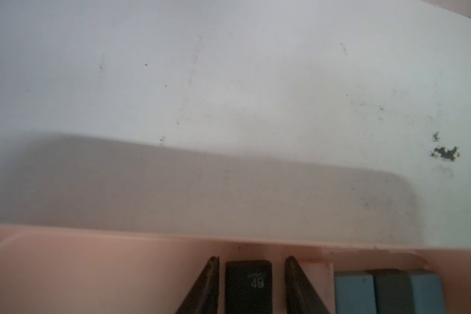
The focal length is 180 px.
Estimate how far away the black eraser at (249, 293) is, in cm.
8.6
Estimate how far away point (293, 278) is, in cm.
7.7
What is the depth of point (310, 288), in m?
0.072
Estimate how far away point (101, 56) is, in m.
0.113
